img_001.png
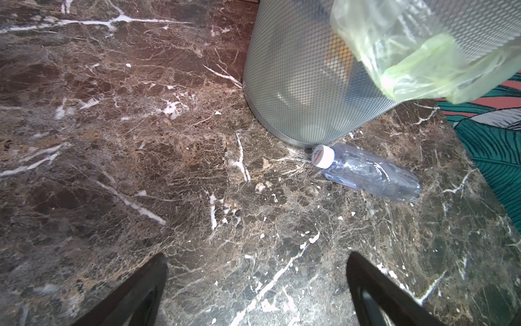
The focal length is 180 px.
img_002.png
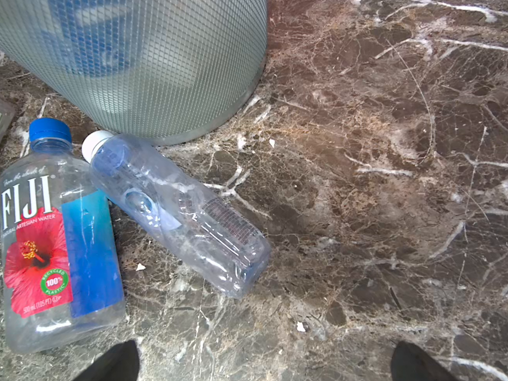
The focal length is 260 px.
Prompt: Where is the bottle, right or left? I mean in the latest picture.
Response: left

